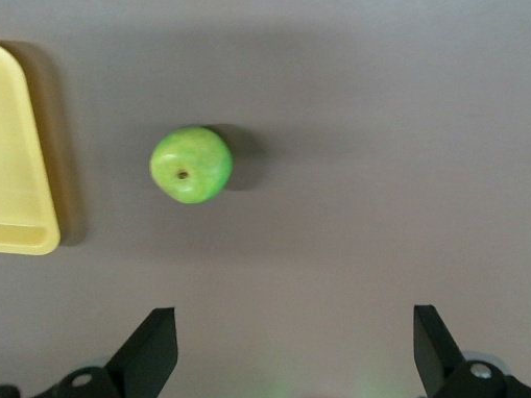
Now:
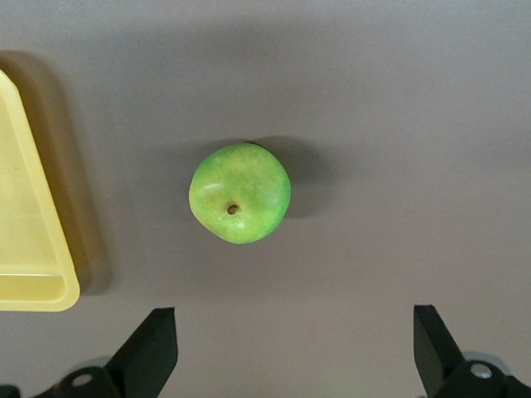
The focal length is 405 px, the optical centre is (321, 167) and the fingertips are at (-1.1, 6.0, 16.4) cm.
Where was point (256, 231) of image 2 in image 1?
[199, 194]
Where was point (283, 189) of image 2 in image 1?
[223, 162]
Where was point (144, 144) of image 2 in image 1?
[120, 122]
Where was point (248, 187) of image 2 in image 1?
[195, 158]
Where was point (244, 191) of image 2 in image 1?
[191, 161]
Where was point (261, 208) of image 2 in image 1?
[204, 176]
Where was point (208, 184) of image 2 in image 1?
[165, 155]
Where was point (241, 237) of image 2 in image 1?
[188, 197]
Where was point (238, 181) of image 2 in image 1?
[187, 154]
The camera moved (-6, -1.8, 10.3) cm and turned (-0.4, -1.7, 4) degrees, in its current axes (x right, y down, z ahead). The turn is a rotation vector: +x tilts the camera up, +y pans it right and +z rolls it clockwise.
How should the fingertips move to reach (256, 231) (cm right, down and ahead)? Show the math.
In image 1: (199, 194)
Lens distortion: small
Corrected for the turn = (199, 194) rotated by (0.4, 1.7, -4) degrees = (214, 199)
Shift in x = 214 - 256 = -42 px
Pixels from centre = 214 - 321 = -107 px
Depth = (focal length × move right - pixels from centre × move ahead) / shift = (405 × (-6) - (-107) × 10.3) / (-42) = (-2430 - (-1102.1)) / (-42) = -1327.9 / (-42) = 31.6 cm
Right of the camera = (x - centre x) × depth / focal length = (256 - 321) × 31.6 / 405 = -5.1 cm
Down from the camera = (y - centre y) × depth / focal length = (231 - 167) × 31.6 / 405 = 5.0 cm
Offset = (right, down, depth) - fingertips = (-5.1, 5.0, 31.6) - (-1.1, 6.0, 16.4) = (-4.0, -1.0, 15.2) cm
Between the fingers? no
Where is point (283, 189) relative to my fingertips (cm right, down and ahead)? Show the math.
In image 1: (223, 162)
Lens distortion: small
Corrected for the turn = (223, 162) rotated by (0.4, 1.7, -4) degrees = (235, 166)
Shift in x = 235 - 283 = -48 px
Pixels from centre = 235 - 321 = -86 px
Depth = (focal length × move right - pixels from centre × move ahead) / shift = (405 × (-6) - (-86) × 10.3) / (-48) = (-2430 - (-885.8)) / (-48) = -1544.2 / (-48) = 32.2 cm
Right of the camera = (x - centre x) × depth / focal length = (283 - 321) × 32.2 / 405 = -3.0 cm
Down from the camera = (y - centre y) × depth / focal length = (189 - 167) × 32.2 / 405 = 1.7 cm
Offset = (right, down, depth) - fingertips = (-3.0, 1.7, 32.2) - (-1.1, 6.0, 16.4) = (-1.9, -4.3, 15.8) cm
Between the fingers? no
